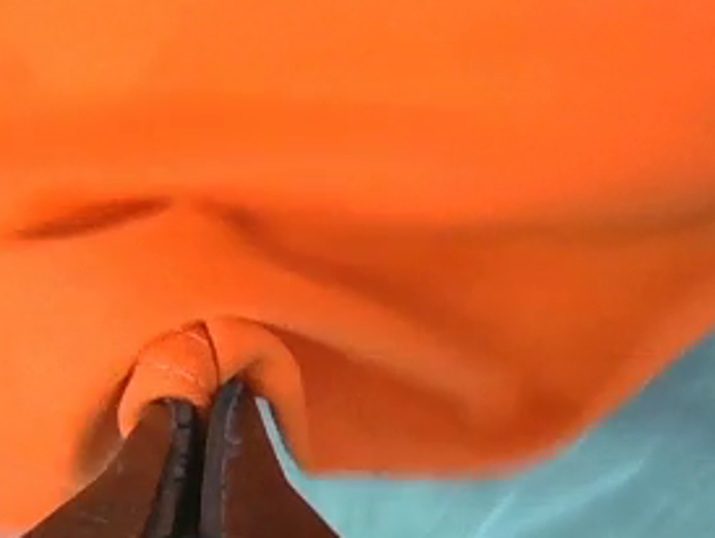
what is distance of the orange t-shirt at (168, 6) to the camera 0.192 m
Do you think the surface at (611, 30) or the surface at (632, 526) is closer to the camera? the surface at (611, 30)
Could you estimate how far the surface at (32, 338) is from the camera? 0.192 m
Let me know whether the surface at (176, 510) is farther from the camera than 0.14 m. nope
How far apart are the surface at (632, 526) and the orange t-shirt at (168, 6) in real space, point to point? 0.145 m
Camera distance of the surface at (614, 403)? 0.208 m
